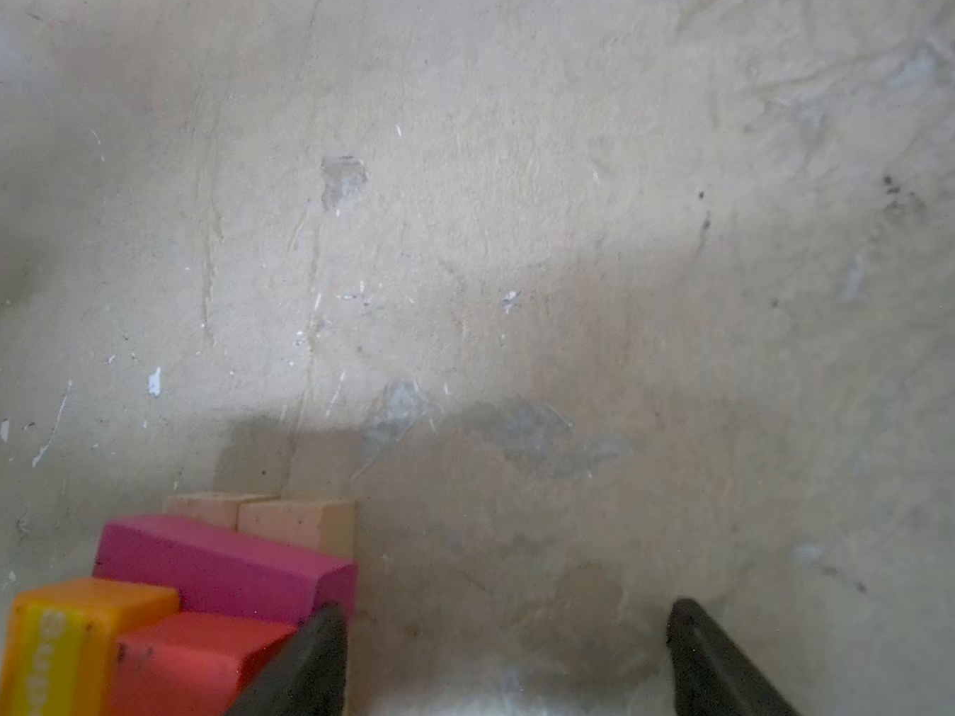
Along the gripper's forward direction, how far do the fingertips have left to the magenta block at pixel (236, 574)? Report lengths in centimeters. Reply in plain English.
Close to 0.7 centimeters.
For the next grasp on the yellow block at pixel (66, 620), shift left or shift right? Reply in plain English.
Left, that's it.
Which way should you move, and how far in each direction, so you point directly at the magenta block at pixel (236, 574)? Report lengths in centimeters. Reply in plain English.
Translate 5.4 centimeters left and 0.7 centimeters up.
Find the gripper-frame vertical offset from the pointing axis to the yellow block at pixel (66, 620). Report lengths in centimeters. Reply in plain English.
Around 0.6 centimeters up, I think.
